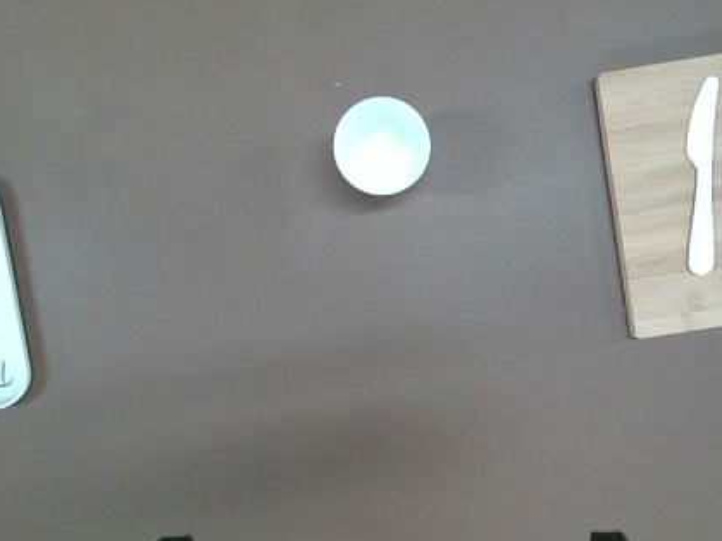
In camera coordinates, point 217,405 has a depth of 635 millimeters.
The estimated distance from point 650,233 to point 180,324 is 437 millimeters.
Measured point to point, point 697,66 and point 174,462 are 596 millimeters apart.
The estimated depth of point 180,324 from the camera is 638 millimeters.
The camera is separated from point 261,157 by 625 millimeters.
